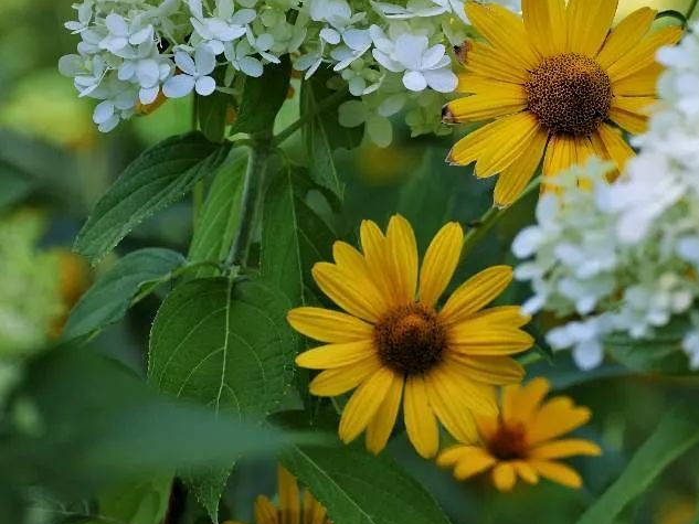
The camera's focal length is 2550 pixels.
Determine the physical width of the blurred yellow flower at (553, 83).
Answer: 2.8 inches
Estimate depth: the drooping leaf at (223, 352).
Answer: 27.3 inches
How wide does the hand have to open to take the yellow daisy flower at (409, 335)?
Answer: 2.6 inches
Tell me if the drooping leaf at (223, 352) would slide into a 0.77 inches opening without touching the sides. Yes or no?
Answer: no
